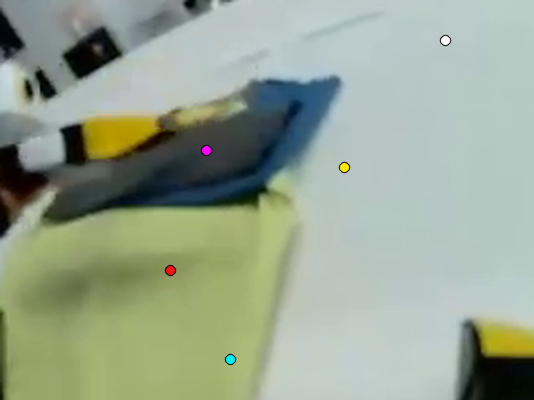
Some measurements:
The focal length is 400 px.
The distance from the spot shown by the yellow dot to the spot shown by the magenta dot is fifteen centimetres.
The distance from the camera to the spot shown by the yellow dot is twenty-six centimetres.
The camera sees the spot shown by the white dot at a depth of thirty-one centimetres.
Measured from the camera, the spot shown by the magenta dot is thirty-six centimetres away.
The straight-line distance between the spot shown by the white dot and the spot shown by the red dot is thirty centimetres.
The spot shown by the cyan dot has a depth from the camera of eighteen centimetres.
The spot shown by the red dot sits twenty-six centimetres from the camera.
